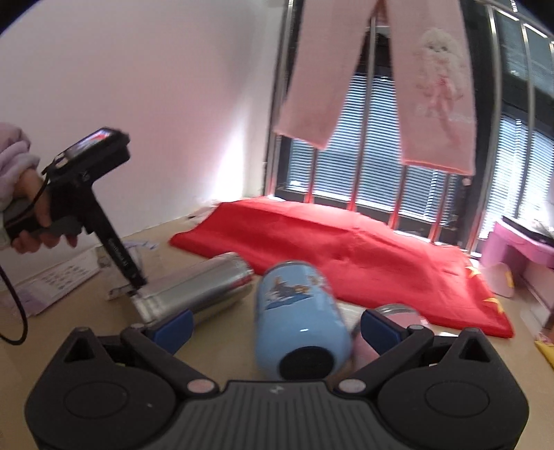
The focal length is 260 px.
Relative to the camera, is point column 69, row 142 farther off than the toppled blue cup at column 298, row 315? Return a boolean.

True

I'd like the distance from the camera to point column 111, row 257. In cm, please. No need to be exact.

About 22 centimetres.

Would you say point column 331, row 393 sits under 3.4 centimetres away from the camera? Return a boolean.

False

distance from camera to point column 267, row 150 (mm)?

About 866 millimetres.

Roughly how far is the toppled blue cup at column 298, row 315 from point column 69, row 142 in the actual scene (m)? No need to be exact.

About 0.46 metres.

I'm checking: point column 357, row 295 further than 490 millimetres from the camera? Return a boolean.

False

